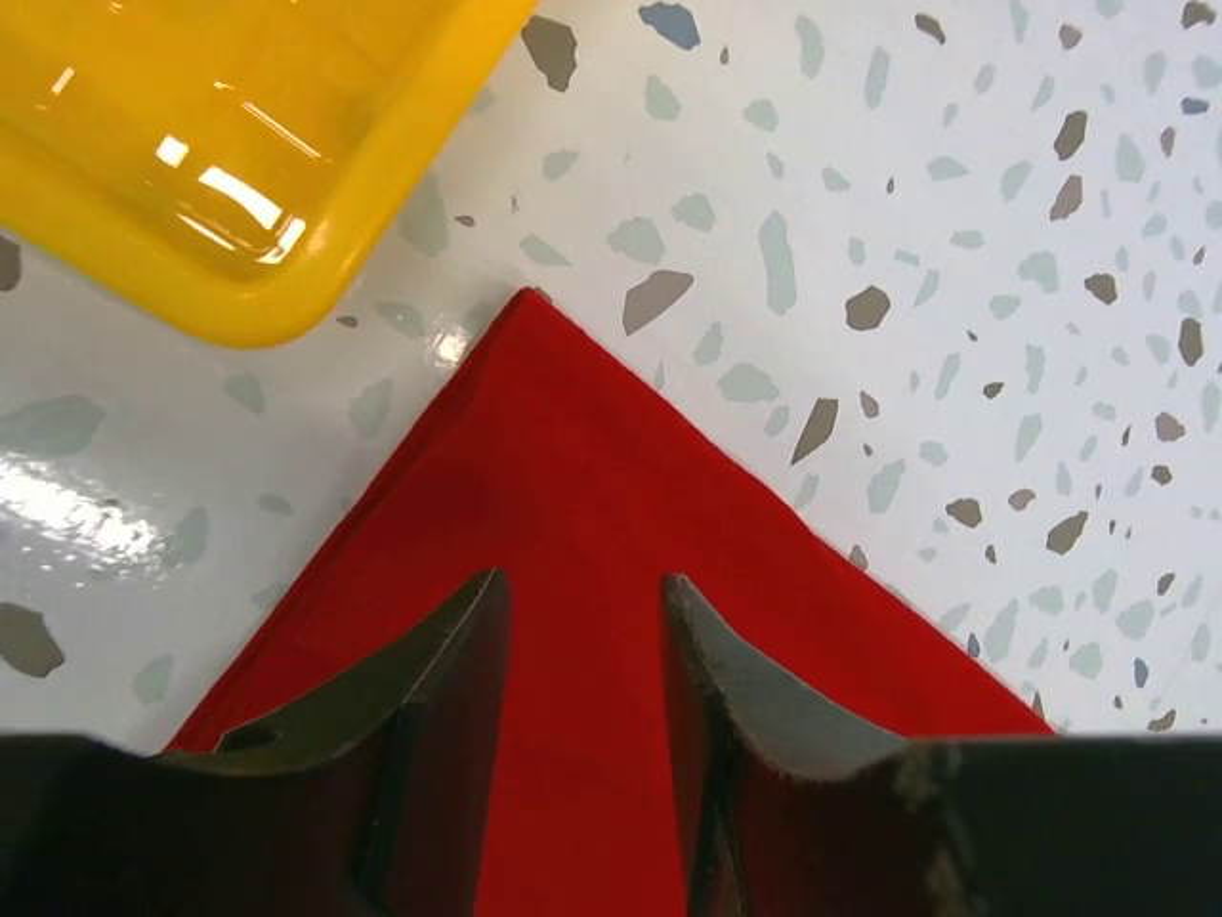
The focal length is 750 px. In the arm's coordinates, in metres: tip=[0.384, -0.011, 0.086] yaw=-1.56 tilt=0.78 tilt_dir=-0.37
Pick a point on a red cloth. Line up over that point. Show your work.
Red cloth: pixel (548, 469)
Where the gripper would land: (504, 518)
Offset right in the picture ≈ 0.013 m
Offset up in the picture ≈ 0.014 m
Picture right, in the arm's axes = (cos(yaw), sin(yaw)) = (cos(-1.56), sin(-1.56)) = (0.011, -1.000)
Picture up, in the arm's axes = (-sin(yaw), cos(yaw)) = (1.000, 0.011)
Move = offset right · picture right + offset up · picture up = 0.013 · (0.011, -1.000) + 0.014 · (1.000, 0.011) = (0.014, -0.013) m
New position = tip + move = (0.384, -0.011) + (0.014, -0.013) = (0.398, -0.024) m
Length of the move = √(0.014² + (-0.013)²) = 0.019 m
Lined up already (within 0.02 m)? 0.019 < 0.02, so yes
